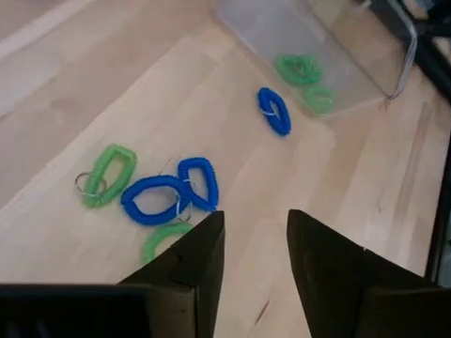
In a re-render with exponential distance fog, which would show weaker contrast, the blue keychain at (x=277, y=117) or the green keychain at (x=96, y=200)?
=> the blue keychain
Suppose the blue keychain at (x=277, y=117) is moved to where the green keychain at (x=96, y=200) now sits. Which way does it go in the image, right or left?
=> left
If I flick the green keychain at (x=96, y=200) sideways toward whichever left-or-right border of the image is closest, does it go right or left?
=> left
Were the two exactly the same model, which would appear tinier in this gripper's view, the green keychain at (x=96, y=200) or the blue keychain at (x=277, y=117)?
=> the blue keychain
